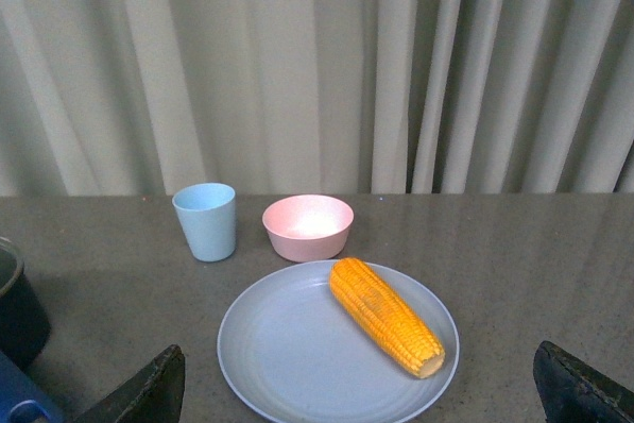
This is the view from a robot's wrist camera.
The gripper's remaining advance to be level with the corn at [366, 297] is 10.5 inches.
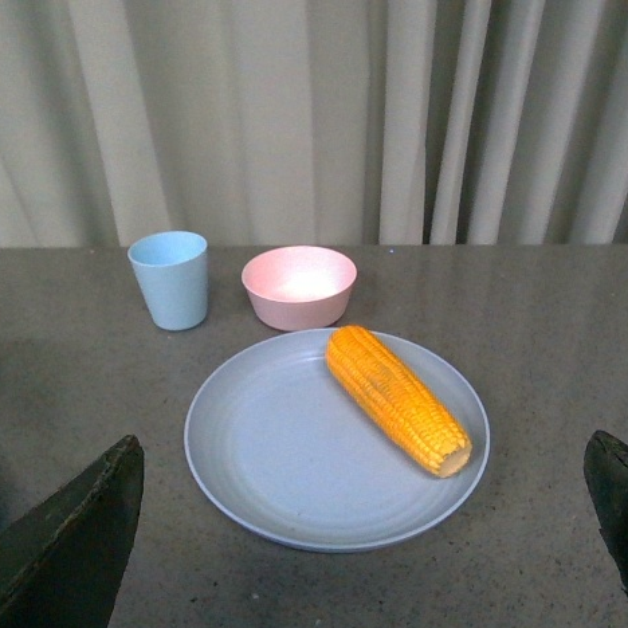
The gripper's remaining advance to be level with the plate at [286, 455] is 8.9 inches.
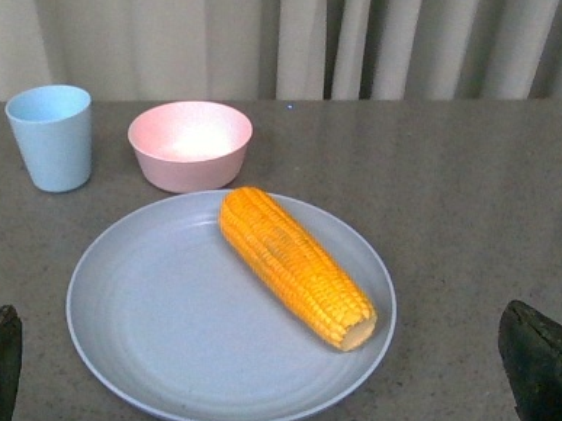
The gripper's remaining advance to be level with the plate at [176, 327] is 8.9 inches.
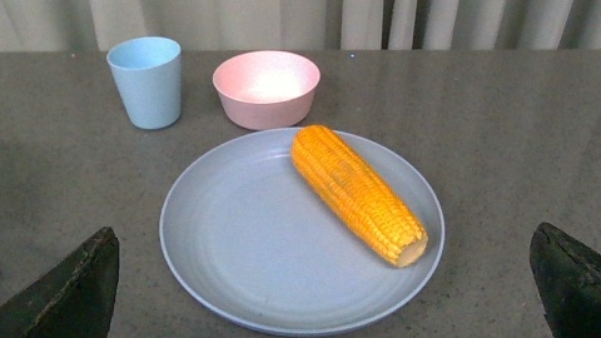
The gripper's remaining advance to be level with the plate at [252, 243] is 9.1 inches.
